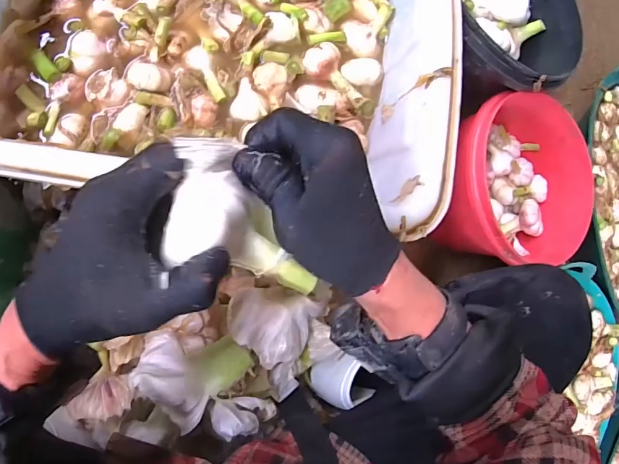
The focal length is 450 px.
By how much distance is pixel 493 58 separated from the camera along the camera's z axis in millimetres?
490

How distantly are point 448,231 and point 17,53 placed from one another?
0.62m

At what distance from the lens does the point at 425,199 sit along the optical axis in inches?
14.57

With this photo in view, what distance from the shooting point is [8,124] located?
37.7 cm

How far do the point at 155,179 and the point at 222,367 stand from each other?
0.26 metres

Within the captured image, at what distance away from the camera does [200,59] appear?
17.26 inches

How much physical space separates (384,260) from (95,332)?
0.522 ft

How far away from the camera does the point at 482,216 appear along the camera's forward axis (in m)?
0.56

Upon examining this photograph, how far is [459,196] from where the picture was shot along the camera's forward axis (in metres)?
0.59

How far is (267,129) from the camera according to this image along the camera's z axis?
0.835 feet

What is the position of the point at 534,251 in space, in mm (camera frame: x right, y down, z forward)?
(362, 28, 641)

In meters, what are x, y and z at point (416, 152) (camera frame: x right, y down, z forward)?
(0.098, -0.070, 0.389)

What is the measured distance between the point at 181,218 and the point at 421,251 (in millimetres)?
571

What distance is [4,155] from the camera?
276mm

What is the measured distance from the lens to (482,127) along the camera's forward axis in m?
0.55

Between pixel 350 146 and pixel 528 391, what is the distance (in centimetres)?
21.5

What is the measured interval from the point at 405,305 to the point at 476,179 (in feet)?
1.15

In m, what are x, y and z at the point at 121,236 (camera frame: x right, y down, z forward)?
(-0.088, 0.002, 0.198)
